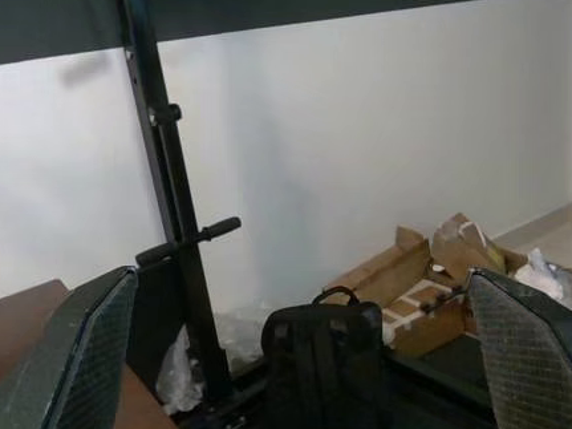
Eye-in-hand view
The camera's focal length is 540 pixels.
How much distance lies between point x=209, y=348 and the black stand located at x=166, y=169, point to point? 0.399 metres
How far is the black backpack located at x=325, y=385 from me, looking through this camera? 1.117 metres
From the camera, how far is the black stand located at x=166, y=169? 0.997 metres
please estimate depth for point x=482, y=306 0.109 metres
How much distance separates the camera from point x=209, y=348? 1.131 metres
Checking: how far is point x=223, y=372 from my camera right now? 1.170 metres
